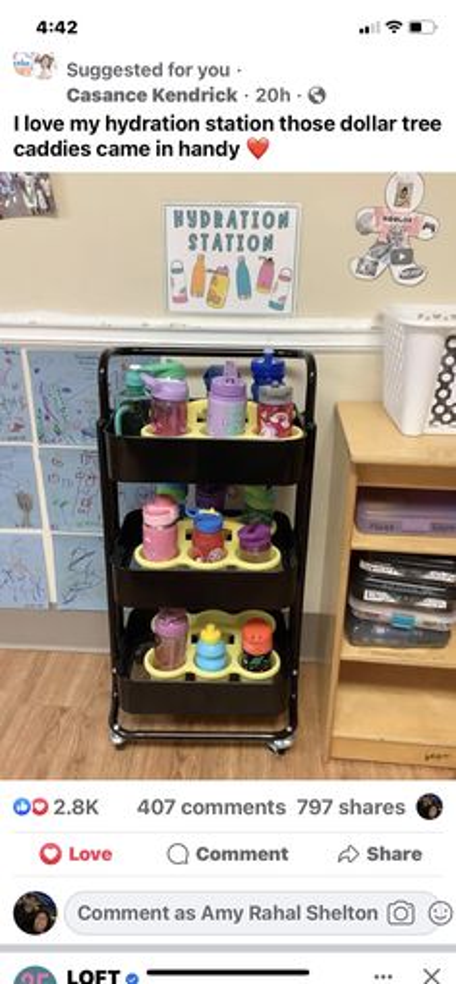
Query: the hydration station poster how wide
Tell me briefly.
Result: Roughly 0.9 ft.
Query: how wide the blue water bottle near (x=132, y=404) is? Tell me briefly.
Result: Something like 0.2 ft.
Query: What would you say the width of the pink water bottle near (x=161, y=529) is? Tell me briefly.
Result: Probably around 0.2 ft.
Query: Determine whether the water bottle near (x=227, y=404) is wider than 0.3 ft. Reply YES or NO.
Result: NO
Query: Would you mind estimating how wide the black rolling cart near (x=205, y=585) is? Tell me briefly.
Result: roughly 1.3 ft
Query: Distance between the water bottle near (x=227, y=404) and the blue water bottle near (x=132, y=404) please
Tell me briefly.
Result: 0.7 ft or so.
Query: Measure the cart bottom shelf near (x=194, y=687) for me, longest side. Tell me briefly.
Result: It's 1.3 ft long.
